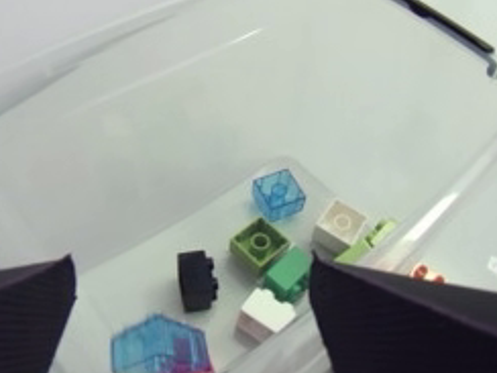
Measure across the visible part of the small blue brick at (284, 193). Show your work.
Actual span ≈ 4.1 cm
Edges: (254, 204), (303, 188)
Apparent span = √((303 − 254)² + (204 − 188)²) = 52 px
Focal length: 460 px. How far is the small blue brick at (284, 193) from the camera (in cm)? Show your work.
Distance = focal length × actual span ÷ apparent span = 460 × 4.1 ÷ 52 = 36.3 cm
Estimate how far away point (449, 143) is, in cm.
27.1
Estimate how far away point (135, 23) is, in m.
0.25
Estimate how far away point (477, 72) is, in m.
0.24
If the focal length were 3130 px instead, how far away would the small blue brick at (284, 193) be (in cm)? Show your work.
Distance = focal length × actual span ÷ apparent span = 3130 × 4.1 ÷ 52 = 246.8 cm
